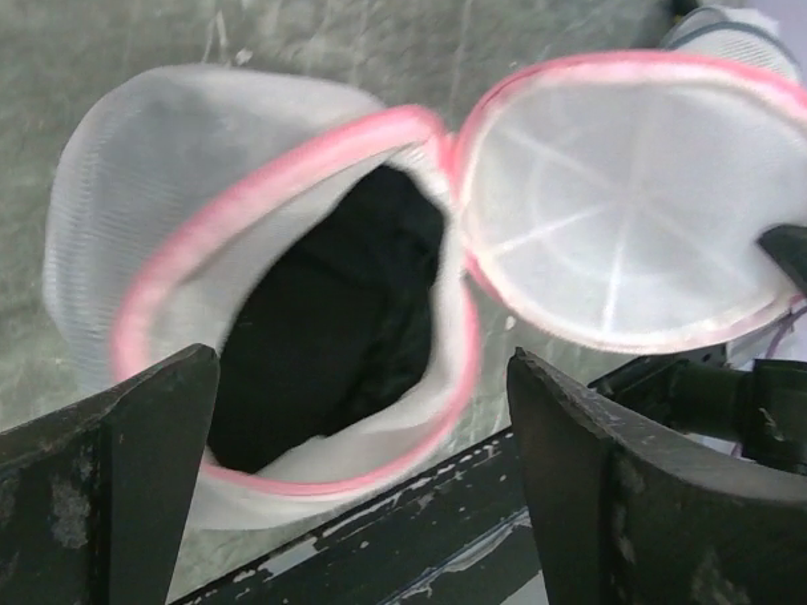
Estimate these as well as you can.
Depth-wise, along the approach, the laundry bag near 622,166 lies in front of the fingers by 0.105 m.
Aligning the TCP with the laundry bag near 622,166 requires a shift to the right.
